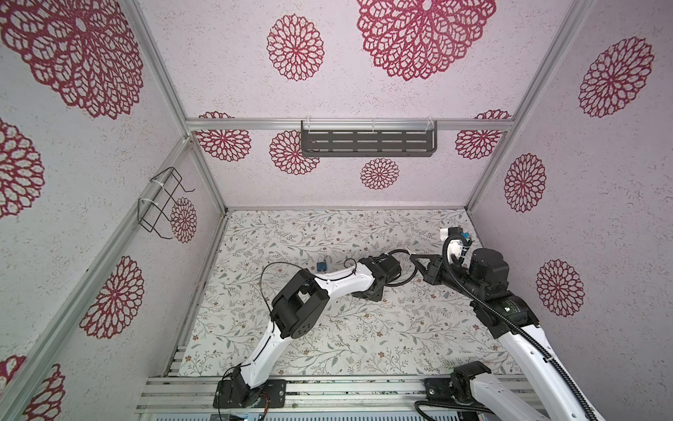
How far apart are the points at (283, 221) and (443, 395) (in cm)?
87.1
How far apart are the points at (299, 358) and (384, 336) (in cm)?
28.4
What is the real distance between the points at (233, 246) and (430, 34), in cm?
100.6
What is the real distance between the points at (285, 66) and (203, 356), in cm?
94.6
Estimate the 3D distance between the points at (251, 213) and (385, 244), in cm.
63.1
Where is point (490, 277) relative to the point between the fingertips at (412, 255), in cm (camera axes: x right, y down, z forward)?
9.9, 2.5, -19.4
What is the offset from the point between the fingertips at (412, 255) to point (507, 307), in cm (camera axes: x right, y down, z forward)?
12.3, 8.1, -20.7
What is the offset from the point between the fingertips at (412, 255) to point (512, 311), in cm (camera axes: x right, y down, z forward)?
13.1, 8.8, -21.1
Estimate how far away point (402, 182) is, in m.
1.181
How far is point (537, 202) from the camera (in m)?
0.883
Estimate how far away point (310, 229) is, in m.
1.160
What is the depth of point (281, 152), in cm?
105.3
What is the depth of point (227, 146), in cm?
103.3
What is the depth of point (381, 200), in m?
1.264
